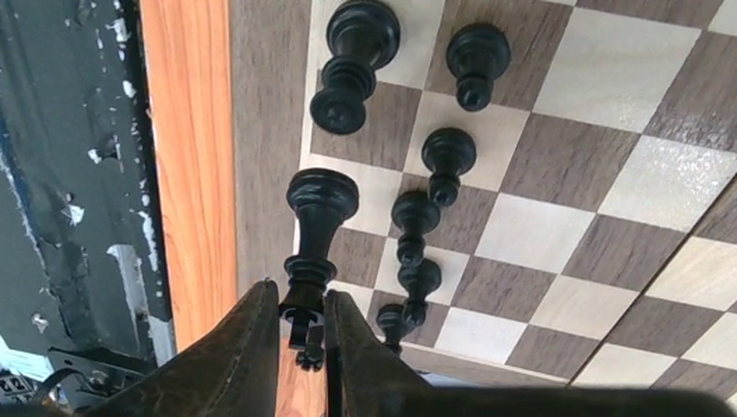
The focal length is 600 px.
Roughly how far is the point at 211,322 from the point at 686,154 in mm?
238

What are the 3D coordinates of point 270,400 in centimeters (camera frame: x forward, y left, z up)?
(11.6, 1.9, -3.8)

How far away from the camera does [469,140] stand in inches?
6.81

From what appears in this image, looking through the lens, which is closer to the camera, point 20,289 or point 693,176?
point 693,176

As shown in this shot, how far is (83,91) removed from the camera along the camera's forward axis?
21.8cm

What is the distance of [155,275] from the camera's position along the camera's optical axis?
0.30m

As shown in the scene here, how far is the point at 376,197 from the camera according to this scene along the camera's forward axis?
19.8 centimetres

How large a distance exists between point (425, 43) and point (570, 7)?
3.5 centimetres

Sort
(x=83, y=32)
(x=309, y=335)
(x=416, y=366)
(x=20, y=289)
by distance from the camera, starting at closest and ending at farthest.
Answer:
(x=309, y=335)
(x=83, y=32)
(x=416, y=366)
(x=20, y=289)

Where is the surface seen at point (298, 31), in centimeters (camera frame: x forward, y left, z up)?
(16.0, 1.9, 4.7)

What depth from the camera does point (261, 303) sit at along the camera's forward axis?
0.413 feet

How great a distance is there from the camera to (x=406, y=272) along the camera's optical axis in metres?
0.21

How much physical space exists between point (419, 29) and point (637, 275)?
113mm

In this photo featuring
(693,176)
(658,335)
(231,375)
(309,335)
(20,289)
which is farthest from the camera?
(20,289)

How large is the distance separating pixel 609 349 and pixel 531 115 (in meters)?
0.11

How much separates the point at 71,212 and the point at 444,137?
19.0 centimetres

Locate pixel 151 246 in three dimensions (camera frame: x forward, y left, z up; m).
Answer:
(0.279, 0.104, -0.018)

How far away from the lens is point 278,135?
187mm

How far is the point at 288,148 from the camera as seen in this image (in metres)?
0.19

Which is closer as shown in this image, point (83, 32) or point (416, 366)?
point (83, 32)

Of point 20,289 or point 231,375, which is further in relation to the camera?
point 20,289

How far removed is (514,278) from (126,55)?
15.7 cm

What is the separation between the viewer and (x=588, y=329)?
8.97 inches
